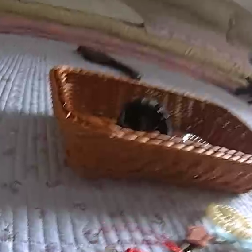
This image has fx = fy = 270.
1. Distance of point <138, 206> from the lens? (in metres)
0.235 m
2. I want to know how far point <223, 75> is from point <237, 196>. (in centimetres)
120.8 cm
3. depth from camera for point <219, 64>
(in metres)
1.385 m
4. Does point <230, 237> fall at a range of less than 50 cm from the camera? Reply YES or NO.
YES
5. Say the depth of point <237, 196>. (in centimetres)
31.6 cm
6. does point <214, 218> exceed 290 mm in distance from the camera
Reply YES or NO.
NO
